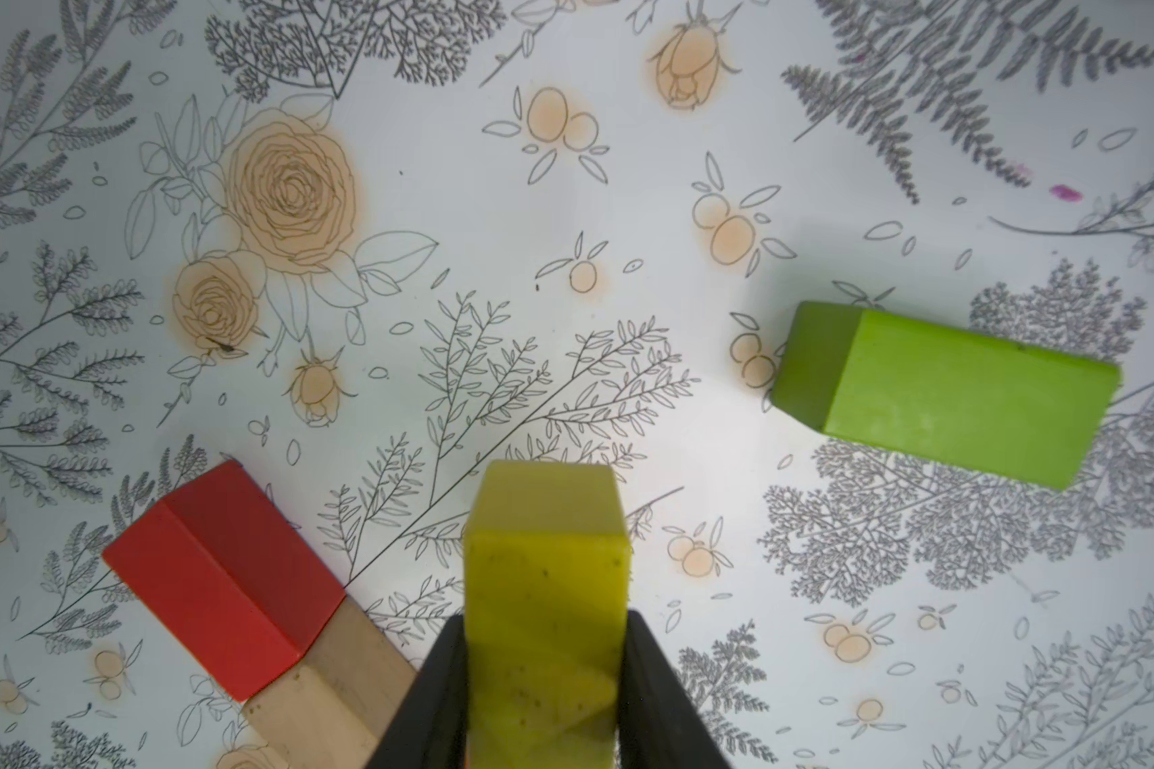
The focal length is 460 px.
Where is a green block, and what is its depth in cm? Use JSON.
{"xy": [942, 393], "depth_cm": 10.6}
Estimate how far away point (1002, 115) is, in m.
0.119
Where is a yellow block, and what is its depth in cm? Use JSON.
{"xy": [545, 528], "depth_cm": 7.6}
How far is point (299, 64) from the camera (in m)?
0.127
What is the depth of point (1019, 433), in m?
0.107
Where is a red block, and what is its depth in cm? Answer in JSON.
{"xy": [215, 562], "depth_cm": 12.7}
